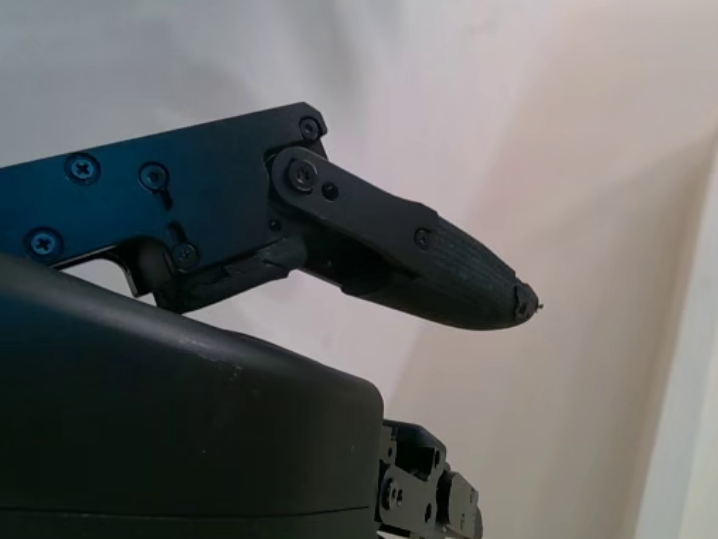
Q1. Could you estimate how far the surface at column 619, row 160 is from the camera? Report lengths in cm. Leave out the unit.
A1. 67.4

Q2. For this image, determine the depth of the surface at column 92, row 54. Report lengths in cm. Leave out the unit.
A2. 18.6

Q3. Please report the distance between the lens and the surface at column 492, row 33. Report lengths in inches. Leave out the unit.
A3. 18.9

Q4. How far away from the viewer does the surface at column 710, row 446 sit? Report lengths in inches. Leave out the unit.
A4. 22.4

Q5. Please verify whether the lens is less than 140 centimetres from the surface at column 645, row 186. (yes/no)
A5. yes

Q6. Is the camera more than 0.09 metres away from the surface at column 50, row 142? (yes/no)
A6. yes

